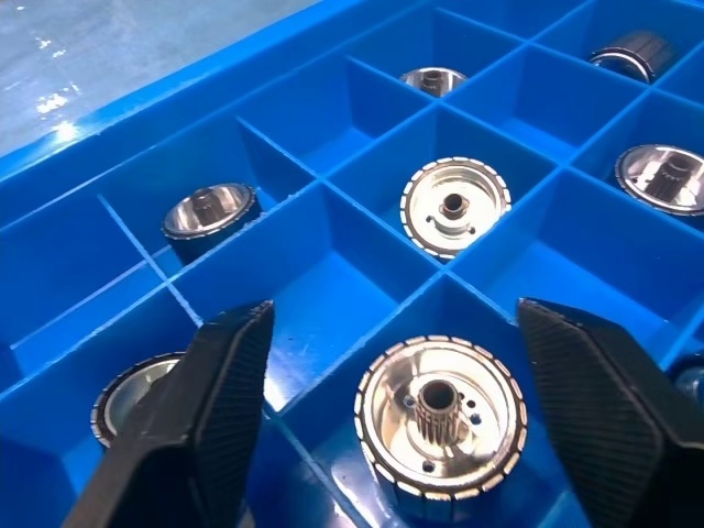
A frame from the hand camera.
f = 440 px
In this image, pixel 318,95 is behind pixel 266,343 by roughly 4 inches.
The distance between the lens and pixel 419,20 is 8 inches.
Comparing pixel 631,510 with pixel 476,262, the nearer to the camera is pixel 631,510.
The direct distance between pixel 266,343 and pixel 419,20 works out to 7 inches.
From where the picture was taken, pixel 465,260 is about 5 inches away.
